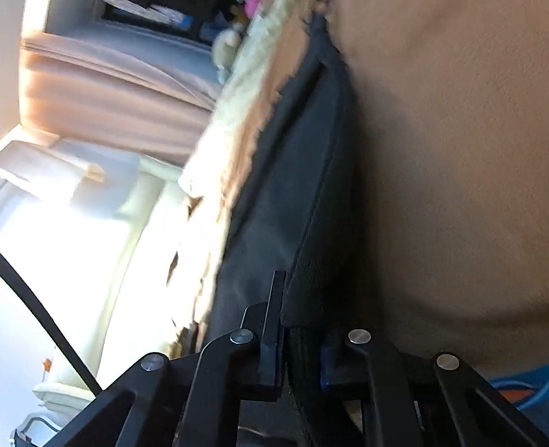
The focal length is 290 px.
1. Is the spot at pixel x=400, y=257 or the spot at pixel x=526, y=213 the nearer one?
The spot at pixel x=526, y=213.
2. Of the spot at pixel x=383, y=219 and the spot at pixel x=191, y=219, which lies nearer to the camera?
The spot at pixel x=383, y=219.
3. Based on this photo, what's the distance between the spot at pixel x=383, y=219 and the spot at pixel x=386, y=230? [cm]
0.8 cm.
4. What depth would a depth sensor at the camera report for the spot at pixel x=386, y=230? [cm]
15.7 cm.
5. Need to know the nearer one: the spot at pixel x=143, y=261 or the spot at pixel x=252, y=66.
The spot at pixel x=252, y=66.
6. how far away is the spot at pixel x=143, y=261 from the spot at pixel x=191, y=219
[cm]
49.3 cm.
